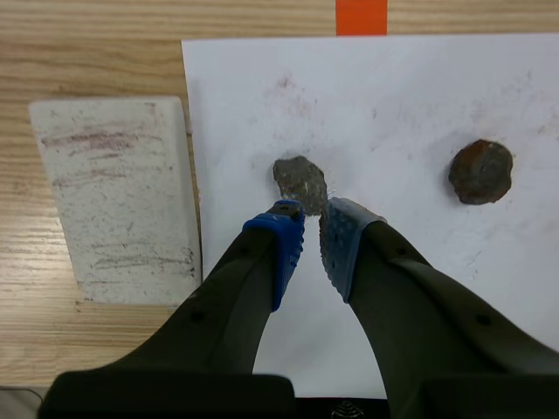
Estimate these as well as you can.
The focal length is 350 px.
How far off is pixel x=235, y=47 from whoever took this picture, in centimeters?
approx. 13.7 centimeters
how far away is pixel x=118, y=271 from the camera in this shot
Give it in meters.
approx. 0.165 meters
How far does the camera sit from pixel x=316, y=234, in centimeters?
approx. 16.9 centimeters
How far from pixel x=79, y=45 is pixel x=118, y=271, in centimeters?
approx. 10.0 centimeters
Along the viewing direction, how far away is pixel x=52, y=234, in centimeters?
approx. 17.2 centimeters
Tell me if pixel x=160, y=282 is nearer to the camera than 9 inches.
yep
